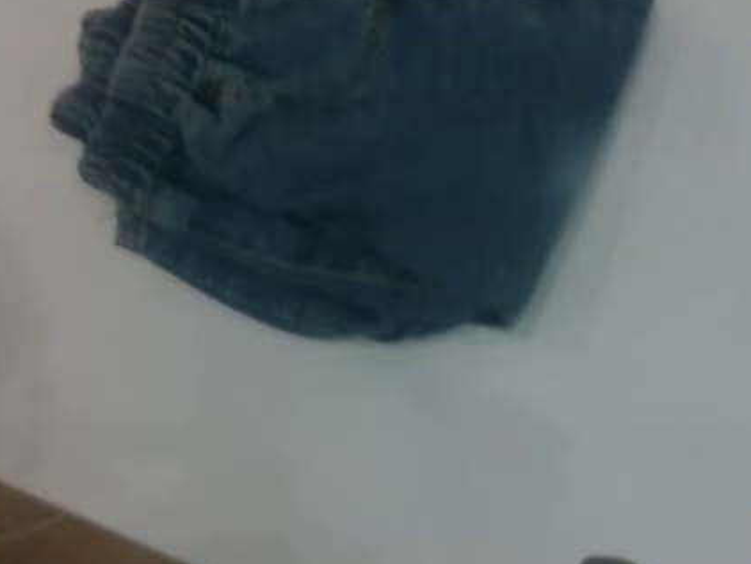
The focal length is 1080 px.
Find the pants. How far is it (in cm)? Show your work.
Location: (394, 118)
Edge pixels: (52, 121), (597, 157)
Size in pixels = sqrt((597 - 52)**2 + (157 - 121)**2) = 546 px
True size ~ 30.7 cm
Distance = focal length * true size / size in pixels = 1080 * 30.7 / 546 = 60.7 cm
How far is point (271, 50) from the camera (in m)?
0.597
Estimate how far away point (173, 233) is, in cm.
58.1
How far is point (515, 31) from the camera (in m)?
0.569
